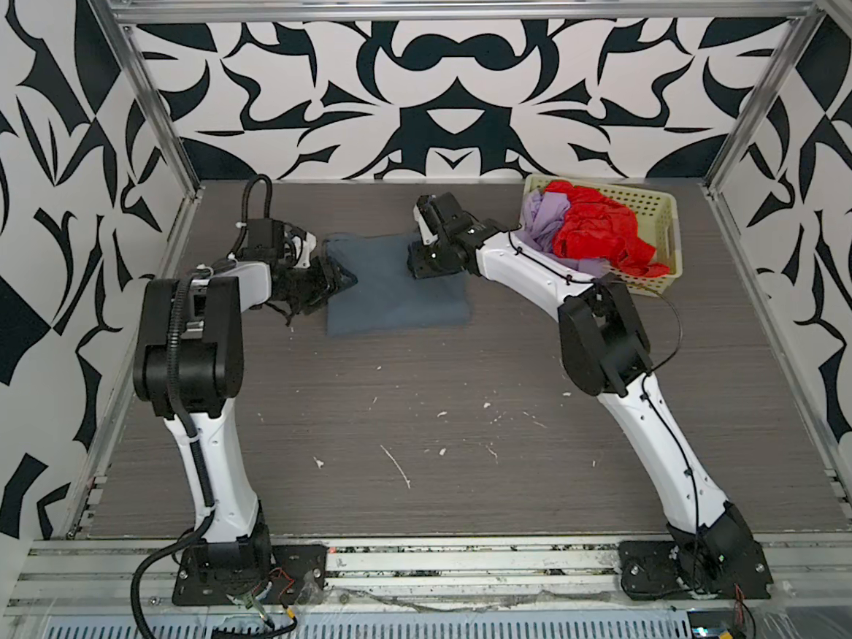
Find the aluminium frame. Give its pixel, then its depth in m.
(88, 573), 0.765 m
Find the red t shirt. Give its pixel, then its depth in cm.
(594, 227), 100.3 cm
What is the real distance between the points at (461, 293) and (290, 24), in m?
0.578
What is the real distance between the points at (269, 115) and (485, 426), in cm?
75.0
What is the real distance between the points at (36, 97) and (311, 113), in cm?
47.8
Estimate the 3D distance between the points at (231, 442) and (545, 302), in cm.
41.0
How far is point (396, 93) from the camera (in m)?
1.111
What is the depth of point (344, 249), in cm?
108.1
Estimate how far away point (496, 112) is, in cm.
115.1
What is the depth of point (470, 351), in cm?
98.0
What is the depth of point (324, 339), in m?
0.988
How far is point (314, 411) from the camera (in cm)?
91.2
